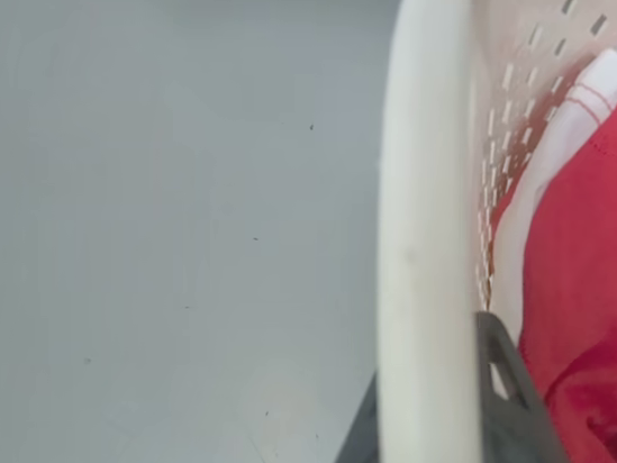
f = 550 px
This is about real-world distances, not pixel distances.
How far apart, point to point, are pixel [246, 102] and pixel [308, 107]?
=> 3.1 centimeters.
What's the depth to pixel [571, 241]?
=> 13.9 centimeters.
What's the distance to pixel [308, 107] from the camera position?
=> 26.7 centimeters.
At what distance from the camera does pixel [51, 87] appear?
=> 31.3 centimeters.
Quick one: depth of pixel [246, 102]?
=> 28.0 centimeters.
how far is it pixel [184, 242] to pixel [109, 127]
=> 6.9 centimeters.
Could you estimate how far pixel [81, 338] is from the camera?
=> 27.8 centimeters.
